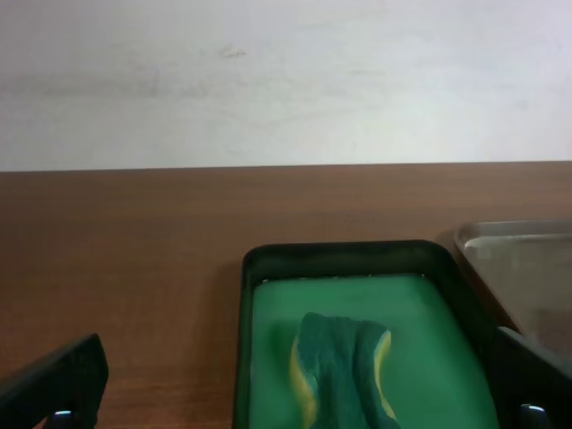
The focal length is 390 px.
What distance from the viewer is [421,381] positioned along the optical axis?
10.77 inches

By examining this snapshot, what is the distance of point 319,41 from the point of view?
0.544m

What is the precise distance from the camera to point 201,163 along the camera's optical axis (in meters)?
0.617

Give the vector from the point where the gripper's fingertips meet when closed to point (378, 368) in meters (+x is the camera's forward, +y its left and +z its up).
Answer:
(0.162, -0.060, -0.070)

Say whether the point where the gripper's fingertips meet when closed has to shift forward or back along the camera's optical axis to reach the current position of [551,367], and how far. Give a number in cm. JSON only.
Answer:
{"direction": "back", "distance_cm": 2.4}

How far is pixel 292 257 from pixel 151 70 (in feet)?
1.190

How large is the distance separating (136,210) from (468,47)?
0.523 metres

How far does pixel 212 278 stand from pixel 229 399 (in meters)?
0.136

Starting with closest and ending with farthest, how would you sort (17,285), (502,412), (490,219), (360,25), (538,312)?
1. (502,412)
2. (538,312)
3. (17,285)
4. (490,219)
5. (360,25)

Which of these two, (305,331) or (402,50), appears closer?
(305,331)

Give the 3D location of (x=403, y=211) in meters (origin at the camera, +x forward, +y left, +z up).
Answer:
(0.498, -0.153, 0.004)

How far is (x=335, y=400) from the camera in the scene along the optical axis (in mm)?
238

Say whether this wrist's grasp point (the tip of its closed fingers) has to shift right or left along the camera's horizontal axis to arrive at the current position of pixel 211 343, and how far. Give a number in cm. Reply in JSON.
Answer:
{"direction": "left", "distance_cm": 6.2}

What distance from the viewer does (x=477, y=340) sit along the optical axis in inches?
11.69

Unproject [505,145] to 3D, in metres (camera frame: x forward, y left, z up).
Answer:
(0.628, -0.366, 0.114)

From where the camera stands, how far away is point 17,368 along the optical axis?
295 mm

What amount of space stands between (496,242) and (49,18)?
24.60 inches

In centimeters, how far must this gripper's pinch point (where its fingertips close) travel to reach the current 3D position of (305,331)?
19.2

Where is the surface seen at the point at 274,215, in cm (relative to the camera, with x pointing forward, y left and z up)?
(49.2, 1.4, -0.1)

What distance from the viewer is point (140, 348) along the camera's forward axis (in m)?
0.310

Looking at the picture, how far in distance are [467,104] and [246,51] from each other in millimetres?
348

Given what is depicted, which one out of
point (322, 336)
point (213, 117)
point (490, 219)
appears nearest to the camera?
point (322, 336)

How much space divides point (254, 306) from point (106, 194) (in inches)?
12.52

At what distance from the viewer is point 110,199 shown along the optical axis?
0.529m

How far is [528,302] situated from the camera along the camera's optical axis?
0.348 m

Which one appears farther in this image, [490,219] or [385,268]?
[490,219]

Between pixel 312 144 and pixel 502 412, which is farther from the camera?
pixel 312 144
